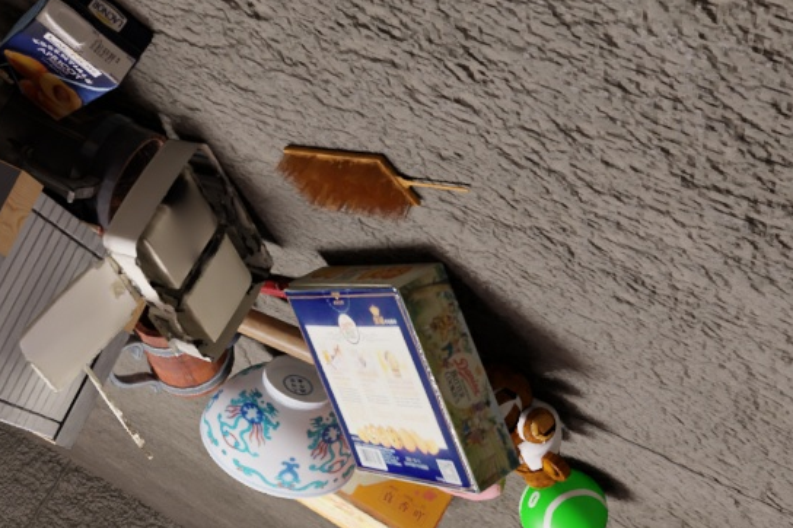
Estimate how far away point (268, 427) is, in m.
1.140
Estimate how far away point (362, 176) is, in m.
0.748
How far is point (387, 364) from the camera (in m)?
0.860
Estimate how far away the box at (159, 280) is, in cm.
89.9
